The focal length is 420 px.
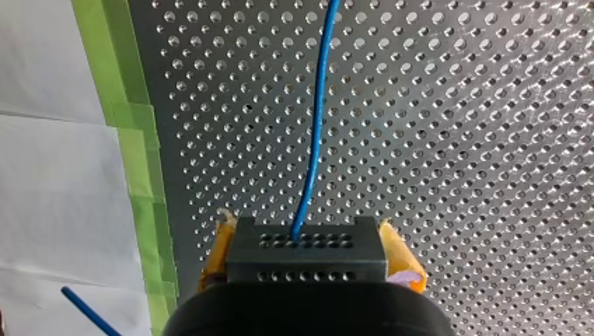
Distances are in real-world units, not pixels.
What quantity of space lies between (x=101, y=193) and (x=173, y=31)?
0.692ft

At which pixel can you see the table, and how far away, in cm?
[456,140], 38.6 cm

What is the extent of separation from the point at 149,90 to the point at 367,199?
0.237m

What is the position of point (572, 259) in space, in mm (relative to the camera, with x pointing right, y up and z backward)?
(284, -83, -439)

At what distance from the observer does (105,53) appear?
0.380m

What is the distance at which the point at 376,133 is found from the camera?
1.294 ft

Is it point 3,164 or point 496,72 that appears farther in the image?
point 3,164

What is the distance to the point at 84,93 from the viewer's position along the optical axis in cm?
40.4

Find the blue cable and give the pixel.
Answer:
(315, 126)

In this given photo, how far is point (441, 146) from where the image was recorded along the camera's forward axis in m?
0.390

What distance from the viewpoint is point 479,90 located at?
14.24 inches

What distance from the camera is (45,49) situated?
385 mm

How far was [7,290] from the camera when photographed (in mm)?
613

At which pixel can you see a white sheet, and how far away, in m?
[56, 174], 0.466 m

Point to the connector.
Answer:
(308, 254)

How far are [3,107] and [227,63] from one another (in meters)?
0.243

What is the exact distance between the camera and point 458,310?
19.55 inches

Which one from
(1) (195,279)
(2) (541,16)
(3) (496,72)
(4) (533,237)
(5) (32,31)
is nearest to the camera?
(2) (541,16)

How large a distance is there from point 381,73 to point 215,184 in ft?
0.663

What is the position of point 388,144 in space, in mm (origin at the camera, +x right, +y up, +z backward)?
(85, 33, -397)

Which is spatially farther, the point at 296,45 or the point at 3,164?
the point at 3,164
